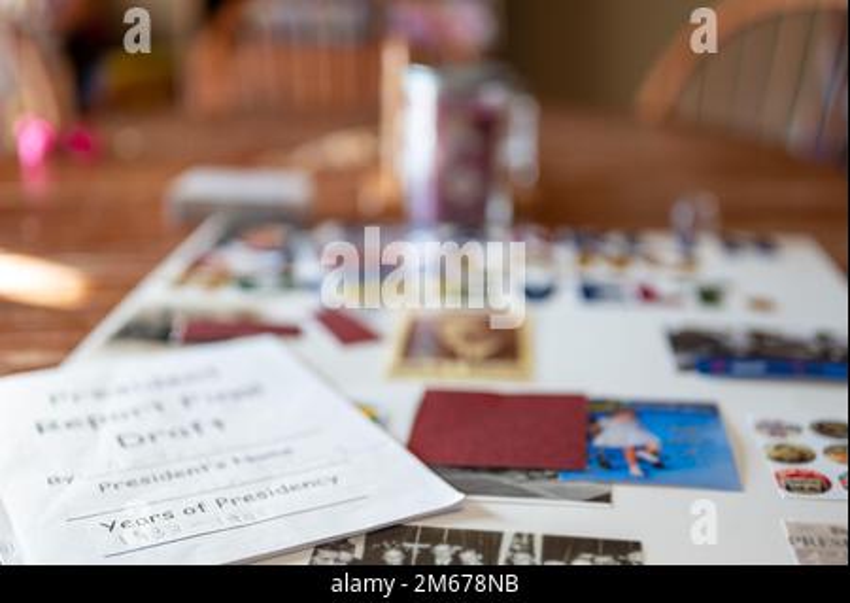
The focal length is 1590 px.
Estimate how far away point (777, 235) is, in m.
1.226
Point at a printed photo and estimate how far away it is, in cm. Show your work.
Position in the image: (473, 549)
Endpoints: (314, 549), (639, 552)
Size in the image = √((639 − 314)² + (552 − 549)²) = 325 px
Actual size ≈ 15.4 cm
Depth = focal length × actual size ÷ size in the image = 1590 × 15.4 ÷ 325 = 75.3 cm
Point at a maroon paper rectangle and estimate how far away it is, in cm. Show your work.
Position in the image: (501, 431)
Endpoints: (414, 428), (586, 433)
Size in the image = √((586 − 414)² + (433 − 428)²) = 172 px
Actual size ≈ 9.3 cm
Depth = focal length × actual size ÷ size in the image = 1590 × 9.3 ÷ 172 = 86.0 cm
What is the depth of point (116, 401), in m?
0.874
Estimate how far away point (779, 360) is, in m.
0.945
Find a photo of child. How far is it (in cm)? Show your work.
Position in the image: (658, 447)
Endpoints: (588, 439), (731, 452)
Size in the image = √((731 − 588)² + (452 − 439)²) = 144 px
Actual size ≈ 7.7 cm
Depth = focal length × actual size ÷ size in the image = 1590 × 7.7 ÷ 144 = 85.0 cm
